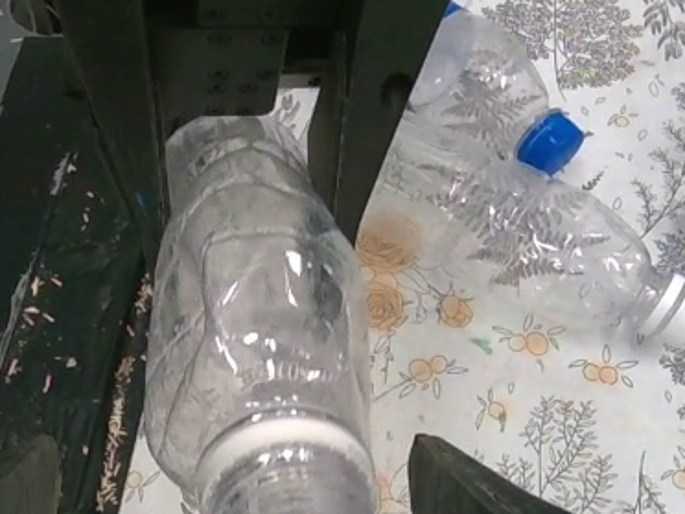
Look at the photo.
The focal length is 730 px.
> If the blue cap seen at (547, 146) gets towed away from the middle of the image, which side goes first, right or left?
right
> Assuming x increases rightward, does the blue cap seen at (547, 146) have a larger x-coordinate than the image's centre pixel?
yes
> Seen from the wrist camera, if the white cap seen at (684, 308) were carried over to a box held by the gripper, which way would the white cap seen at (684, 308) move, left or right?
left
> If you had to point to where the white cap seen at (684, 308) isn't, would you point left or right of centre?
left
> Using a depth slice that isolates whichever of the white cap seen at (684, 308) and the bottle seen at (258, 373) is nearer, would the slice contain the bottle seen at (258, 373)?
yes
